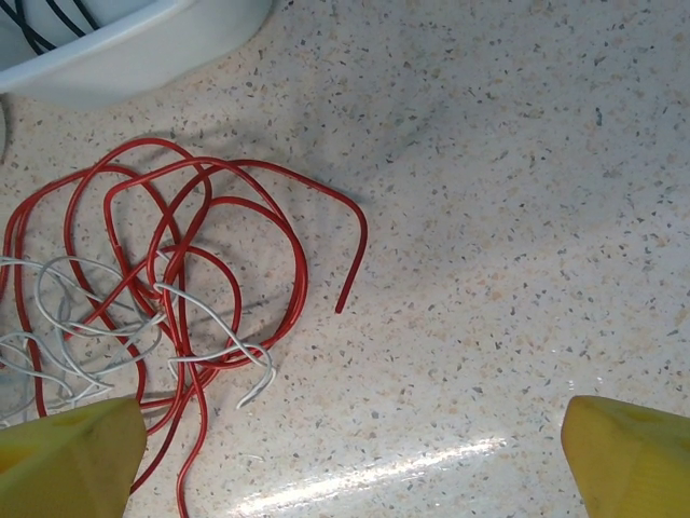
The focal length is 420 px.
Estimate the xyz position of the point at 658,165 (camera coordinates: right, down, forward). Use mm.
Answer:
(133, -42, 179)

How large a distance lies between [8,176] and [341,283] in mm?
199

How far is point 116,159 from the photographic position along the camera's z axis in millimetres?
223

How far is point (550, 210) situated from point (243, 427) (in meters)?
0.18

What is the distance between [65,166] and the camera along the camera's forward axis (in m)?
0.23

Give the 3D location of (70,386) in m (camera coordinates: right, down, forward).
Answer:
(-0.155, 0.069, 0.235)

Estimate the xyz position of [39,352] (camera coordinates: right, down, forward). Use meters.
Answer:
(-0.175, 0.051, 0.237)

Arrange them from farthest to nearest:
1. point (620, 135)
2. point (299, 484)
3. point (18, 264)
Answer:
point (18, 264) → point (299, 484) → point (620, 135)

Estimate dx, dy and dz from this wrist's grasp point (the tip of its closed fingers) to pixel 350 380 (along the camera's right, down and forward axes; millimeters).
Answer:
(1, 23, 113)

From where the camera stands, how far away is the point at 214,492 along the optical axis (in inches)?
8.74

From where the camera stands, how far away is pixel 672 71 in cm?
17.6

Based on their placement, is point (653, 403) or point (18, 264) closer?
point (653, 403)

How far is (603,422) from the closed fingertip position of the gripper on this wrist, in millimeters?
50

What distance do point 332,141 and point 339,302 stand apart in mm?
77

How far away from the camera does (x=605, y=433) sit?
7.9 centimetres

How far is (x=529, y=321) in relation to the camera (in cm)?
19.1

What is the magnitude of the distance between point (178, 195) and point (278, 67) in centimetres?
8.0

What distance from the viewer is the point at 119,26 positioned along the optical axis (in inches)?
5.88

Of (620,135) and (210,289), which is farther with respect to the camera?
(210,289)

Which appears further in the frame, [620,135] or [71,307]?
[71,307]

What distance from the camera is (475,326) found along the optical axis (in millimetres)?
195

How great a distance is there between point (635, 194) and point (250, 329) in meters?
0.19

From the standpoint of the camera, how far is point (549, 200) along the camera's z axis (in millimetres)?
187

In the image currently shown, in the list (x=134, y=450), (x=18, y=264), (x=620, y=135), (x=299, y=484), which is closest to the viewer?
(x=134, y=450)

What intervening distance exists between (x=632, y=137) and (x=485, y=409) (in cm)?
13.6

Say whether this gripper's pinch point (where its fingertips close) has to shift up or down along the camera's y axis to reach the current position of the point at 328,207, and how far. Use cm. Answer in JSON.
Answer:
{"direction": "up", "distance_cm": 6.1}

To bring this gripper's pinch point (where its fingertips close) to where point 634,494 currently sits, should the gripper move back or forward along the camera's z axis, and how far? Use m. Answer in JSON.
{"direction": "back", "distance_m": 0.021}
